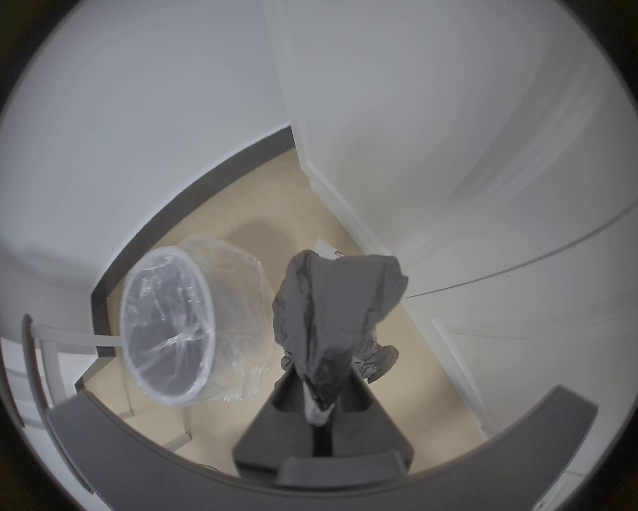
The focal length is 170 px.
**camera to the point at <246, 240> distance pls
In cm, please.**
47.3 cm

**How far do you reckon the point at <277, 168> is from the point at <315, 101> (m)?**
0.403 m

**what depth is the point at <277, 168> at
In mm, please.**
544 mm

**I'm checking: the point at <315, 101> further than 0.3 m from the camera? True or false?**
false

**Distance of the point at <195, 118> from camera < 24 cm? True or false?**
false

